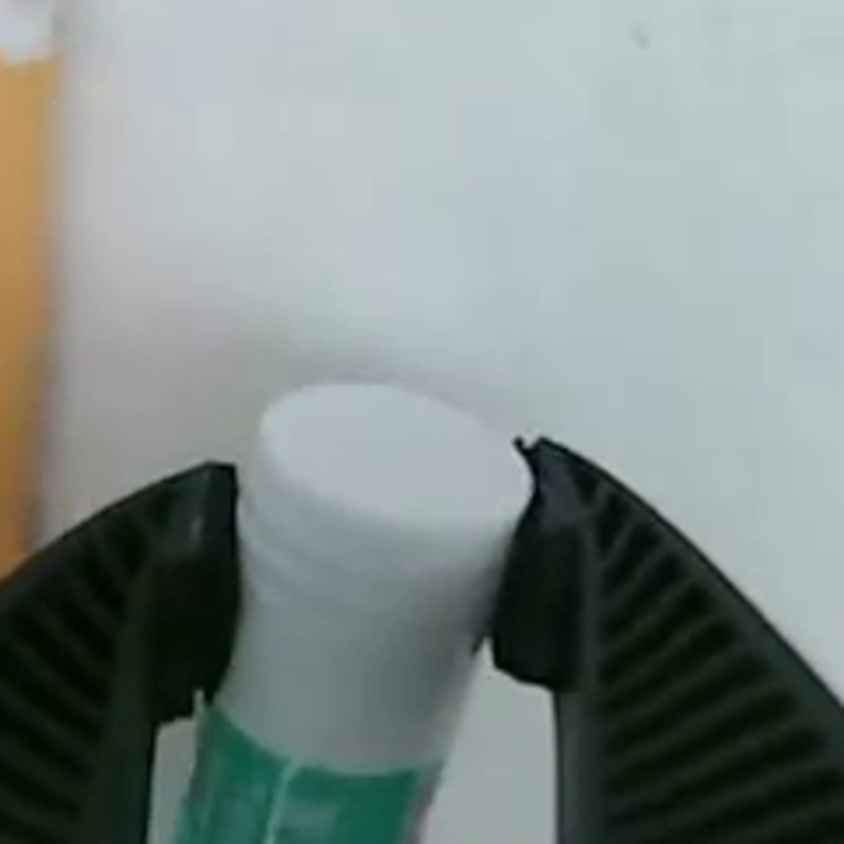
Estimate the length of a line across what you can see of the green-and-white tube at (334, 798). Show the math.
True size ≈ 1.9 cm
Edges: (202, 758), (423, 826)
Size in the image = √((423 - 202)² + (826 - 758)²) = 231 px
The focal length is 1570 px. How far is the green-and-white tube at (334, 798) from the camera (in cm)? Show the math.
Distance = focal length · true size / size in the image = 1570 · 1.9 / 231 = 12.9 cm
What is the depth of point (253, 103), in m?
0.118
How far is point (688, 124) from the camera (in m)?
0.118
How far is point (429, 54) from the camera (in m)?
0.116
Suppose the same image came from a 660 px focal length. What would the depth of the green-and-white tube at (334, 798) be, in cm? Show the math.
Distance = focal length · true size / size in the image = 660 · 1.9 / 231 = 5.4 cm
